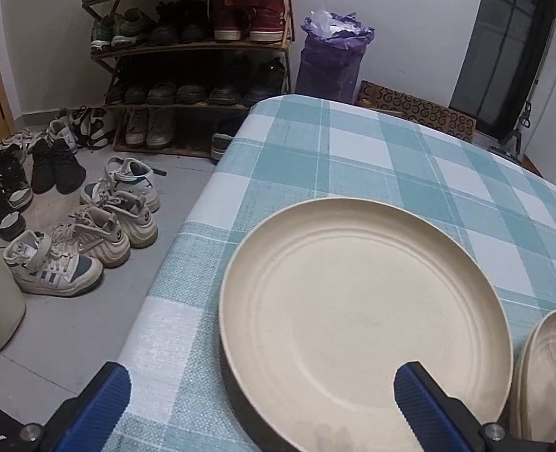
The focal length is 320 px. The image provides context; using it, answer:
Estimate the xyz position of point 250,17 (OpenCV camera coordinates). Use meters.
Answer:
(-0.070, -0.612, 0.772)

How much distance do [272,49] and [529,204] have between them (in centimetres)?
77.6

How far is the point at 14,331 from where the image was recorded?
54.5 centimetres

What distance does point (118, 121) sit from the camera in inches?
44.91

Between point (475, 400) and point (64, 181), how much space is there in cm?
120.3

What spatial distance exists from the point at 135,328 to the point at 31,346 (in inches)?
25.50

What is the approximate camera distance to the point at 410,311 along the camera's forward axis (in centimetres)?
20.0

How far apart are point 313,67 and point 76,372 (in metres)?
0.961

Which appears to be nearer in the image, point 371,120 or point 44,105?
point 371,120

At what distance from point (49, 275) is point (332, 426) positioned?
2.458ft

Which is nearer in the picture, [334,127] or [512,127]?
[334,127]

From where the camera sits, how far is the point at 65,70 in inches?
45.92

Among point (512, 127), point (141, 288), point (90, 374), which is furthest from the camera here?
point (512, 127)

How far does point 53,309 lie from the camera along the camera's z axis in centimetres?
61.6

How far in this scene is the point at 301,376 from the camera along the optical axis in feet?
0.526

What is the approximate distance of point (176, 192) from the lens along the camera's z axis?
975 mm

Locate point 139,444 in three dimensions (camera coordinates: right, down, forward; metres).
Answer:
(-0.071, 0.109, 0.121)

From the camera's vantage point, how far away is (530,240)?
302mm

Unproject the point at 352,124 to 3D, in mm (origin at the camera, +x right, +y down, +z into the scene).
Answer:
(106, -147, 426)

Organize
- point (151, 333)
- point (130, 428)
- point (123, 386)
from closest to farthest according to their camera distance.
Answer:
point (123, 386) < point (130, 428) < point (151, 333)

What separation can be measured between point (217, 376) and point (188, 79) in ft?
3.453

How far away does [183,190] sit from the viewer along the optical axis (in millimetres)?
987

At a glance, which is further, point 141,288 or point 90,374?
point 141,288
